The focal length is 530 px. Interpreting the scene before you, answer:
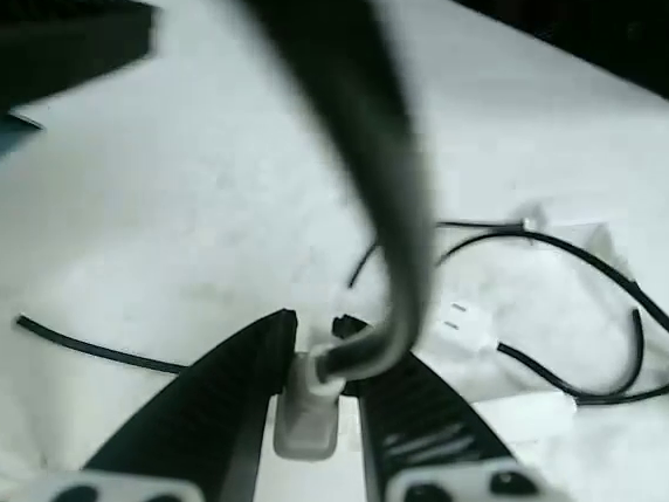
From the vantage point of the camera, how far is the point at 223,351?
0.372ft

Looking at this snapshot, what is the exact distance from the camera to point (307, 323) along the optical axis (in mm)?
282

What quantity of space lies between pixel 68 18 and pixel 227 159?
0.278 metres

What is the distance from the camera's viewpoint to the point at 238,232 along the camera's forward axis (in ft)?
1.034

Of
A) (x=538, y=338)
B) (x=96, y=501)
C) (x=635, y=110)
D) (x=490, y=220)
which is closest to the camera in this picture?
(x=96, y=501)

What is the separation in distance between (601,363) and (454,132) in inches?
7.26

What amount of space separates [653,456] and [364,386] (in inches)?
8.40

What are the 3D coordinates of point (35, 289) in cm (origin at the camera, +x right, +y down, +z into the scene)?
(-16.1, 2.1, 28.7)

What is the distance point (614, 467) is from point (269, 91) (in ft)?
1.048

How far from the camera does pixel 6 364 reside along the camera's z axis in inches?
10.31

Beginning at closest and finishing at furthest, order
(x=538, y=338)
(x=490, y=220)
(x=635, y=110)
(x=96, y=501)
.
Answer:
(x=96, y=501), (x=538, y=338), (x=490, y=220), (x=635, y=110)

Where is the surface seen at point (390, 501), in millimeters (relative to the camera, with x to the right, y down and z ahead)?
(8, 35, 75)

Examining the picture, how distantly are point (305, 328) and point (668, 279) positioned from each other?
0.709 feet

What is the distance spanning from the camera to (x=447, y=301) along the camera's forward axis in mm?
278

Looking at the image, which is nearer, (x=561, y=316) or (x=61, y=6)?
(x=61, y=6)

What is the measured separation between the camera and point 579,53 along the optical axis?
0.455 m

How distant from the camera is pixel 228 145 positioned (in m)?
0.358

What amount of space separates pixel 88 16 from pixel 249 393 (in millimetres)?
68

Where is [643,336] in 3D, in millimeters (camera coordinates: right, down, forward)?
(167, 46, 286)

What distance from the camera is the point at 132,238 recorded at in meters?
0.309

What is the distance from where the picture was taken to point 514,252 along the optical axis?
1.039 feet

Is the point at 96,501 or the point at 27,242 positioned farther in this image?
the point at 27,242

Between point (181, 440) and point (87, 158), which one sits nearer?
point (181, 440)
